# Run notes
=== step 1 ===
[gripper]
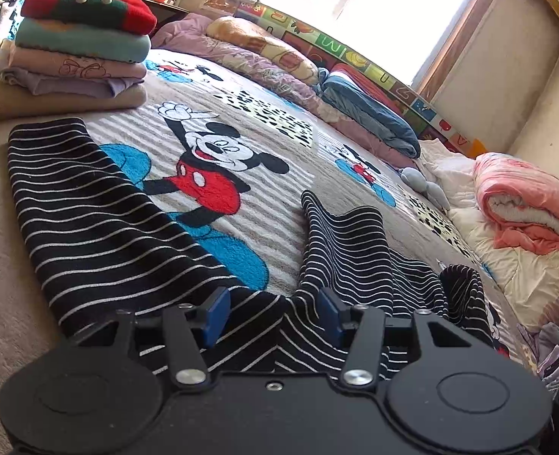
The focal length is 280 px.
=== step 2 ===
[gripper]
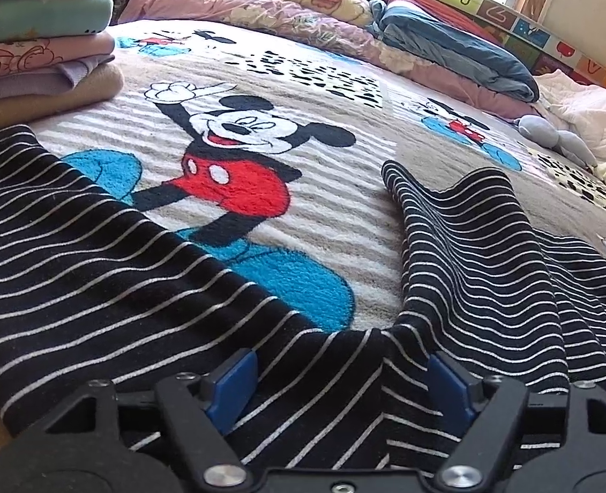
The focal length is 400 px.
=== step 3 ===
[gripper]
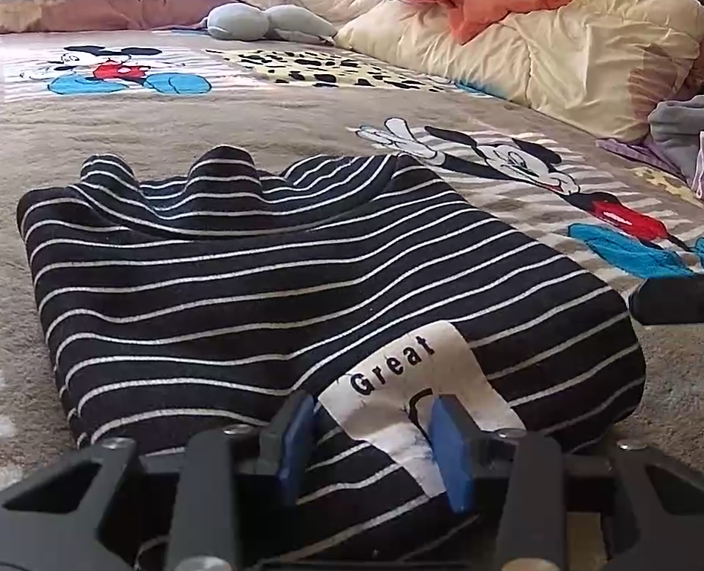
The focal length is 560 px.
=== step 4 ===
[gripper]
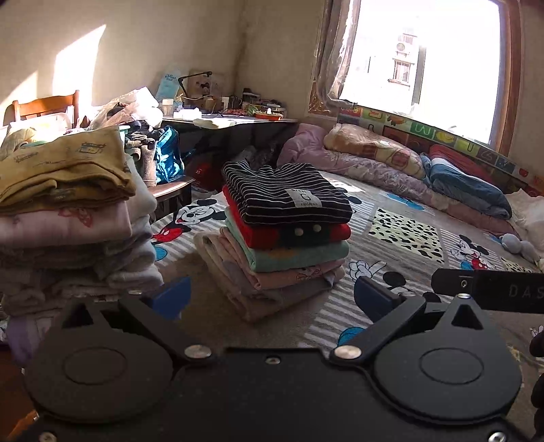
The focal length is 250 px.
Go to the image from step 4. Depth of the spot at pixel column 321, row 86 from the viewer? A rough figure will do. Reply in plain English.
The spot at pixel column 321, row 86 lies at roughly 1516 mm from the camera.
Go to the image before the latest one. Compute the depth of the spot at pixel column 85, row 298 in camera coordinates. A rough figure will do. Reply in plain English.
The z-distance from the camera to the spot at pixel column 85, row 298 is 156 mm.
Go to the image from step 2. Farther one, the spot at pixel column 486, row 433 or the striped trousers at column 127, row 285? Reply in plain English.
Of the two, the spot at pixel column 486, row 433 and the striped trousers at column 127, row 285, the farther is the striped trousers at column 127, row 285.
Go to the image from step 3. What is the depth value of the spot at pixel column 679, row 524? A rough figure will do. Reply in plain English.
The range from the camera to the spot at pixel column 679, row 524 is 61 mm.
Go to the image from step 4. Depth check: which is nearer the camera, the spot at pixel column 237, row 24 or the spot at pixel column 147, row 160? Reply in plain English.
The nearer to the camera, of the spot at pixel column 237, row 24 and the spot at pixel column 147, row 160, is the spot at pixel column 147, row 160.
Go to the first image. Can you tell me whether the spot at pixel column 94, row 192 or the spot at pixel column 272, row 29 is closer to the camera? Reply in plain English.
Of the spot at pixel column 94, row 192 and the spot at pixel column 272, row 29, the camera is closer to the spot at pixel column 94, row 192.
